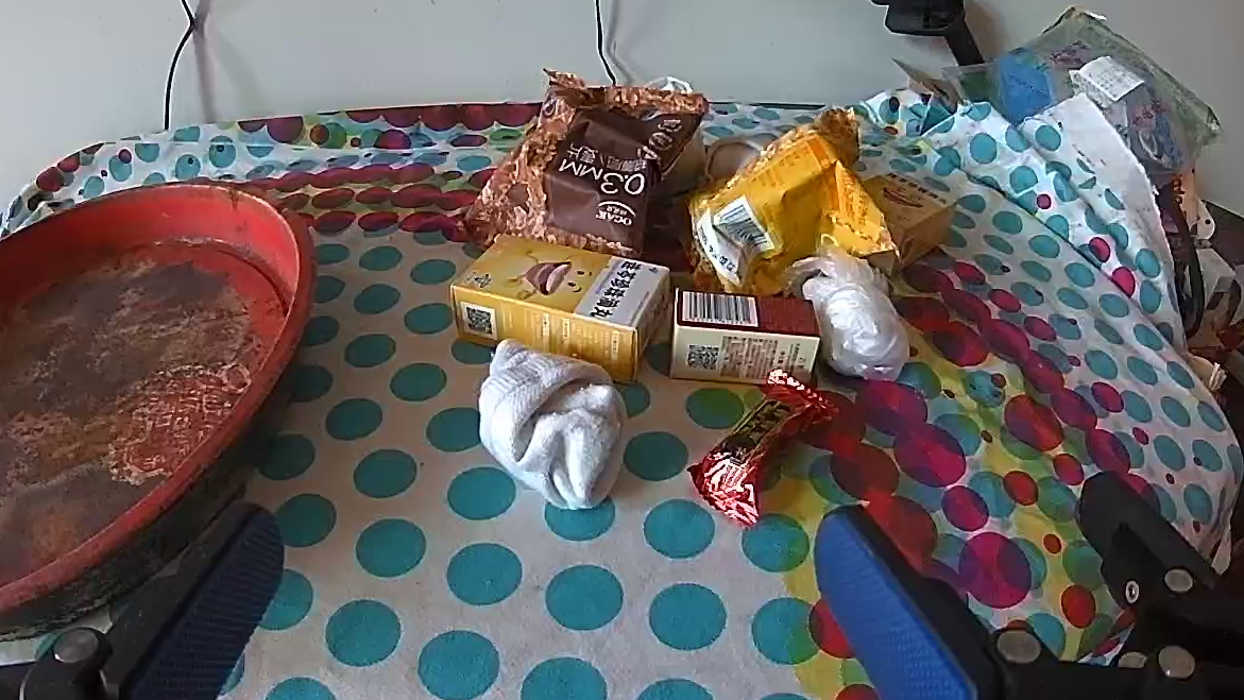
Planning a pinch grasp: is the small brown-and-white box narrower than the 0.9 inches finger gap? no
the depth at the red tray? about 10.8 inches
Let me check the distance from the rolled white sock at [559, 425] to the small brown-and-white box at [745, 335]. about 3.6 inches
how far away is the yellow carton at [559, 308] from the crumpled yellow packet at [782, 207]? about 4.5 inches
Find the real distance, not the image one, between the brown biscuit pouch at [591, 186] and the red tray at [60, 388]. about 12.0 inches
